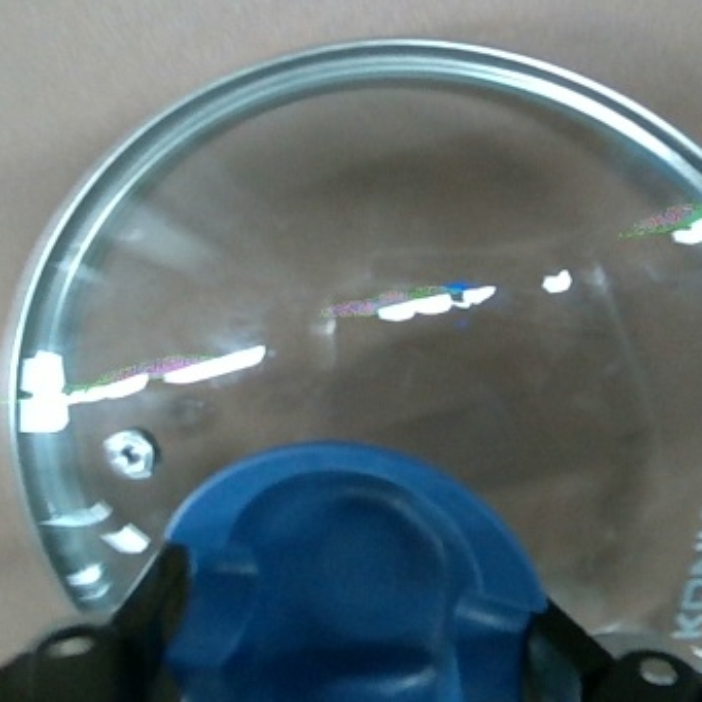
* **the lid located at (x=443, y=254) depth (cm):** 15.6
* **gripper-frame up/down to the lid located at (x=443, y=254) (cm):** up 6.5
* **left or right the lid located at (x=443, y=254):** right
